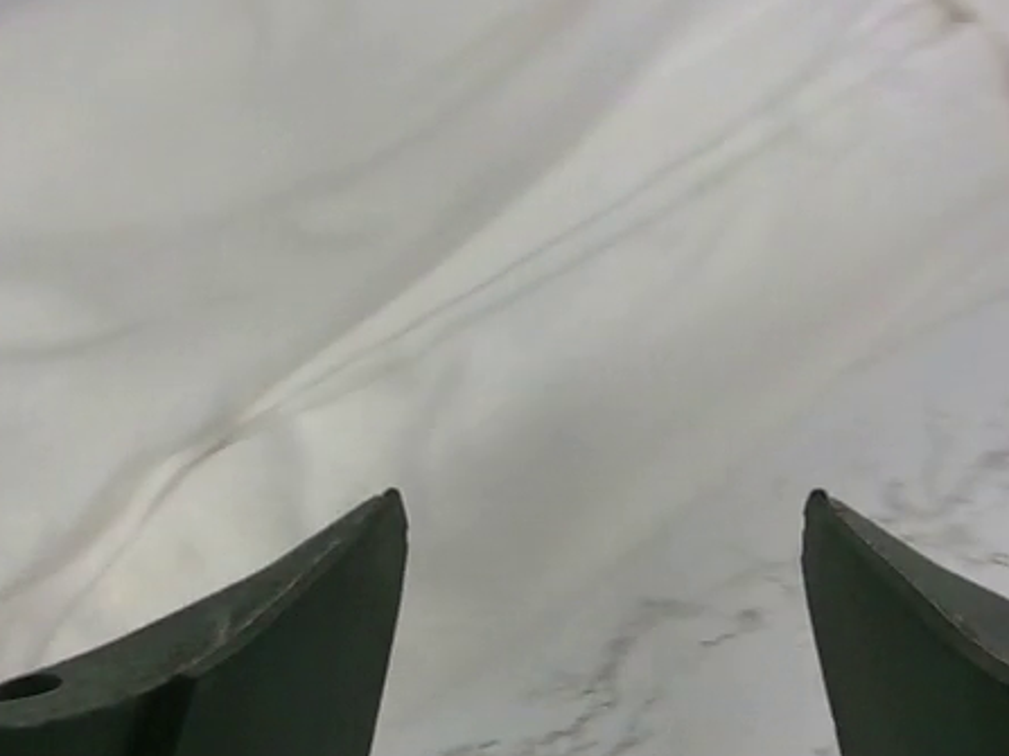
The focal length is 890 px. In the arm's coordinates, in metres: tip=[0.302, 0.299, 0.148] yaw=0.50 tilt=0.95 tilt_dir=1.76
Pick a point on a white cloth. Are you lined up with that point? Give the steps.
White cloth: pixel (493, 183)
Where the gripper would land if it went straight down: (447, 476)
Offset right in the picture ≈ 0.010 m
Offset up in the picture ≈ 0.083 m
Picture right, in the arm's axes = (cos(yaw), sin(yaw)) = (cos(0.50), sin(0.50)) = (0.878, 0.479)
Picture up, in the arm's axes = (-sin(yaw), cos(yaw)) = (-0.479, 0.878)
Move = offset right * picture right + offset up * picture up = 0.010 * (0.878, 0.479) + 0.083 * (-0.479, 0.878) = (-0.031, 0.078) m
Goal = tip + move = (0.302, 0.299) + (-0.031, 0.078) = (0.271, 0.377) m
Distance to move = sqrt((-0.031)^2 + 0.078^2) = 0.084 m
Lined up (within 0.02 m)? 0.084 >= 0.02, so no
